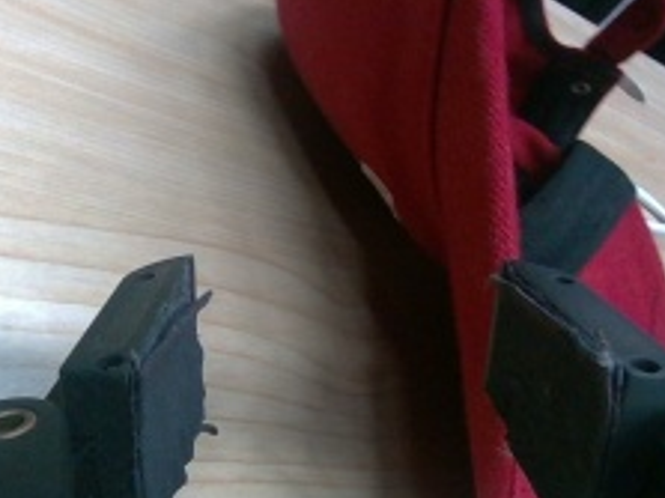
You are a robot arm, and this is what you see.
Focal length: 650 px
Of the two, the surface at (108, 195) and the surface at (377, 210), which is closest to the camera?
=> The surface at (108, 195)
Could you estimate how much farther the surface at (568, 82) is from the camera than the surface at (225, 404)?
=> 108 mm
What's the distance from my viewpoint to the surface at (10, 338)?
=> 129 mm
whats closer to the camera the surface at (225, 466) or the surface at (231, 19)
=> The surface at (225, 466)
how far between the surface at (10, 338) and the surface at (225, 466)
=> 54 mm
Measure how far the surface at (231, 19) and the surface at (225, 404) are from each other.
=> 163 mm
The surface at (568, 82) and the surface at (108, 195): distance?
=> 181 mm
